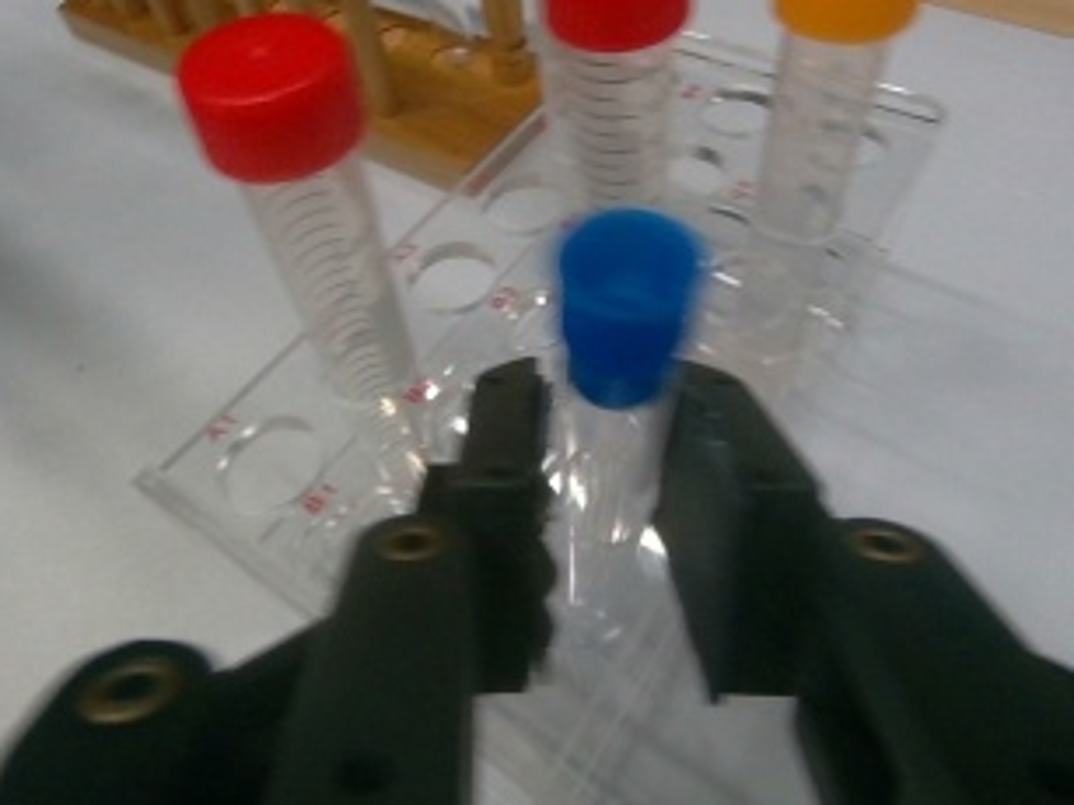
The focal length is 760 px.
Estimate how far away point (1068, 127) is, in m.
0.257
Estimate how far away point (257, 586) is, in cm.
18.7
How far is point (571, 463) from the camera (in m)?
0.090
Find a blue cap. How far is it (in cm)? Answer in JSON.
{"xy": [627, 253], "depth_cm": 6.5}
